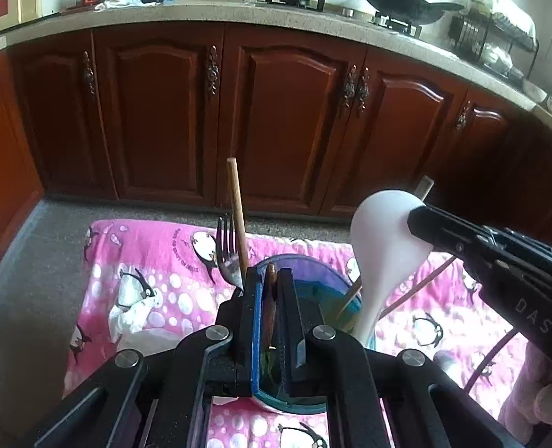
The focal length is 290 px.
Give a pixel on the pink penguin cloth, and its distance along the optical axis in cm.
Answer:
[158, 292], 30.3 cm

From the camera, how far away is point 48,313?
0.727m

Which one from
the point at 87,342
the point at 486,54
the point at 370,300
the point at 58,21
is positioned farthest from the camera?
the point at 486,54

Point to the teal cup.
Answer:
(318, 302)

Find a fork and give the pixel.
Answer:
(226, 249)

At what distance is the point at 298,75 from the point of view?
0.749 m

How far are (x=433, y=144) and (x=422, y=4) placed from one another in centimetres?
50.5

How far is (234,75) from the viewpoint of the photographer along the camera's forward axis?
0.741 meters

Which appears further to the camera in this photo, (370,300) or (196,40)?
(196,40)

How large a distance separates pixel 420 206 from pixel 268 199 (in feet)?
3.097

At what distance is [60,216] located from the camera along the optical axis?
101.2cm

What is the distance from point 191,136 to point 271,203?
400 millimetres

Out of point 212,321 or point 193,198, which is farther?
point 193,198

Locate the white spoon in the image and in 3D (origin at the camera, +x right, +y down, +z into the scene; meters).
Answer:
[384,249], at (0.066, 0.016, 0.168)

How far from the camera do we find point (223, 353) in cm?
7.8

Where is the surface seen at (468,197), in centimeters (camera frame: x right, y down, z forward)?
(87.6, -10.7, 110.0)

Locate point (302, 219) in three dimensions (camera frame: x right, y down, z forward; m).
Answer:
(0.111, -0.020, 1.222)

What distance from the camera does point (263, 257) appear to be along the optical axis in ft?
1.131

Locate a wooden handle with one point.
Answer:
[236,216]

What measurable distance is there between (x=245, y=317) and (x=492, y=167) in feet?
4.368

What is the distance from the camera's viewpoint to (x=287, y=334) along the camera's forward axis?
83 mm

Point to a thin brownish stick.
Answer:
(269, 302)

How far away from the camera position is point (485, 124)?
843 millimetres
